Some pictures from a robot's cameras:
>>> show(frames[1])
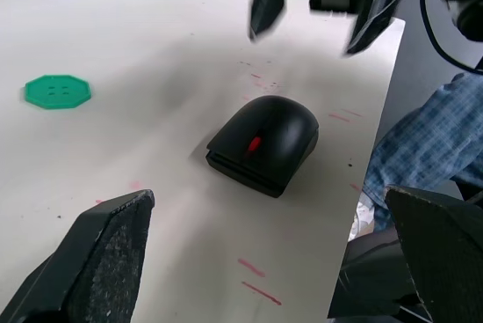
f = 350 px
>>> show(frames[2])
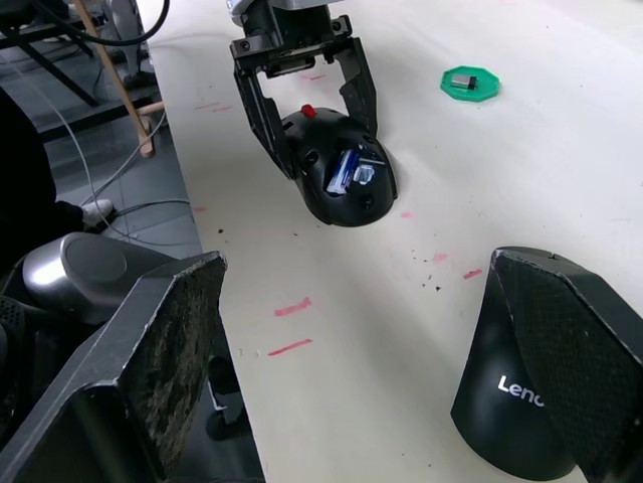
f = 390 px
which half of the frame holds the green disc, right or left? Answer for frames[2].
Right.

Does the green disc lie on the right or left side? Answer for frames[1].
Left.

